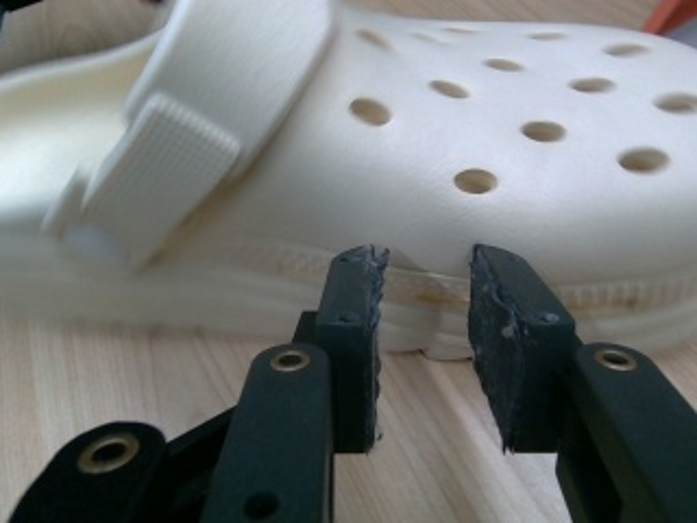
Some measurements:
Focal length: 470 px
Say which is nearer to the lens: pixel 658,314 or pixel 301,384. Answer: Between pixel 658,314 and pixel 301,384, the one more in the foreground is pixel 301,384.
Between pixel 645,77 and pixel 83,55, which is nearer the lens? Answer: Between pixel 83,55 and pixel 645,77, the lens is nearest to pixel 645,77.
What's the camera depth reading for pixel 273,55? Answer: The camera is separated from pixel 273,55 by 11.3 cm.
